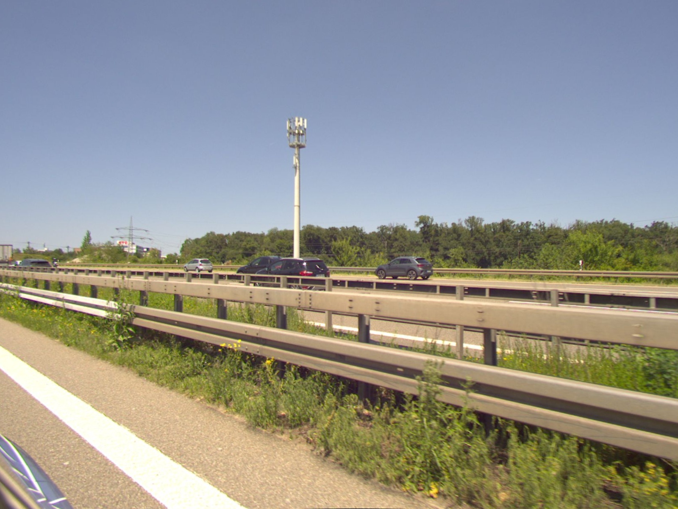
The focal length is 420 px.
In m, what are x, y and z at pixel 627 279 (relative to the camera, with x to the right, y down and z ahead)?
(17.94, 1.53, 25.44)

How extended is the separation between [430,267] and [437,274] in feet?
2.66

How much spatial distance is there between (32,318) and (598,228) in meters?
29.2

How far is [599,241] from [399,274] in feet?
43.6

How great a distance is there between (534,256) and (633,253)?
6.39m

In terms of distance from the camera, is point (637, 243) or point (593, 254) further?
point (593, 254)

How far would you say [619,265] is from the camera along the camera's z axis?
83.6 feet

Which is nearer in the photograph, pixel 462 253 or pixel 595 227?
pixel 595 227

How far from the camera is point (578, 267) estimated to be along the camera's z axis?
2728 centimetres

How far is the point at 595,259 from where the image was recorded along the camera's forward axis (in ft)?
87.7

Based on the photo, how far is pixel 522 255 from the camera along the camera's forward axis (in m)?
33.4

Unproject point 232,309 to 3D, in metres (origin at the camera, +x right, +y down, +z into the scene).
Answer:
(-2.28, 1.16, 9.25)

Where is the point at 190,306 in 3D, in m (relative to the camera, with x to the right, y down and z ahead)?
(-3.52, 1.21, 10.23)

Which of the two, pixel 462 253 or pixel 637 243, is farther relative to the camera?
pixel 462 253

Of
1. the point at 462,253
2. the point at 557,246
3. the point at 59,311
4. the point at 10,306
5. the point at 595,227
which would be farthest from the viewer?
the point at 462,253

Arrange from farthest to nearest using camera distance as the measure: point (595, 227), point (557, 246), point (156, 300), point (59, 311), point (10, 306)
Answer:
1. point (557, 246)
2. point (595, 227)
3. point (10, 306)
4. point (59, 311)
5. point (156, 300)

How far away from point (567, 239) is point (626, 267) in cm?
628

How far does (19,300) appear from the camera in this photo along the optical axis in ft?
42.0

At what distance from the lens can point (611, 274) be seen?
22582 mm

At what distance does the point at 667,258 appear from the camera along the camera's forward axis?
25.0 meters

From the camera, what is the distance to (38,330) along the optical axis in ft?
29.7

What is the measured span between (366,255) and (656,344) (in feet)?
132

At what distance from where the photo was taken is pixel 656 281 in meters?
21.4
